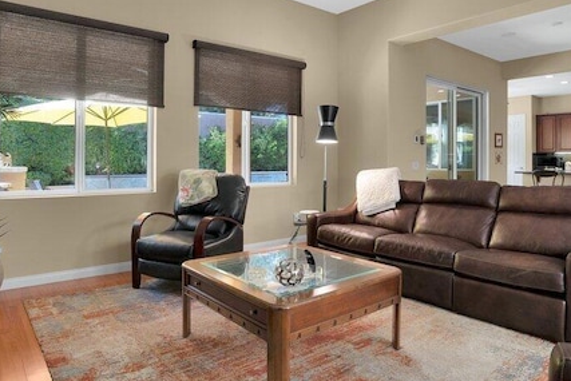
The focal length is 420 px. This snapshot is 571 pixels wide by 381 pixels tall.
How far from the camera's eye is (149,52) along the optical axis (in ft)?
13.8

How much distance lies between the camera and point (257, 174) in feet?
17.6

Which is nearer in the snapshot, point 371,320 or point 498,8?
point 371,320

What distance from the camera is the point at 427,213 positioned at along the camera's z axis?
4037 millimetres

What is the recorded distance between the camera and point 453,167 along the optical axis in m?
6.96

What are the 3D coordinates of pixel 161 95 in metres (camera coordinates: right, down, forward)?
(-1.31, -1.00, 4.30)

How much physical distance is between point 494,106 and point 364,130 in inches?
128

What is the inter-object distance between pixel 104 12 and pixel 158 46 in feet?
1.93

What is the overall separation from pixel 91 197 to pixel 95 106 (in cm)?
91

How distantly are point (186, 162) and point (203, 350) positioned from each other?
250 cm

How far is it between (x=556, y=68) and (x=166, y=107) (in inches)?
260

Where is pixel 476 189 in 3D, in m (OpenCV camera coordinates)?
(1.70, -0.02, 3.83)

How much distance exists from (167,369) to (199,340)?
375mm

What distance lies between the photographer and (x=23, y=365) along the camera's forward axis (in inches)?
90.9

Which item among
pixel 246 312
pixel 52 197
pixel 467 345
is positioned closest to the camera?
pixel 246 312

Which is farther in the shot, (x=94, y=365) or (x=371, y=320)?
(x=371, y=320)

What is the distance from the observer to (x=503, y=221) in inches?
139

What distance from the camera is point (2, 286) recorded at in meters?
3.54

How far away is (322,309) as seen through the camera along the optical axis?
2188 millimetres

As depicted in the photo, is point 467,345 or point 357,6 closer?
point 467,345

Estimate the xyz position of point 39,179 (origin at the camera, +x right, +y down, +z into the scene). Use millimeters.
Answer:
(-2294, -102, 3794)

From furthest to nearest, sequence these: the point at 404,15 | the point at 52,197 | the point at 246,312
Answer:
the point at 404,15 > the point at 52,197 > the point at 246,312

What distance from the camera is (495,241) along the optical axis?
3.47 metres
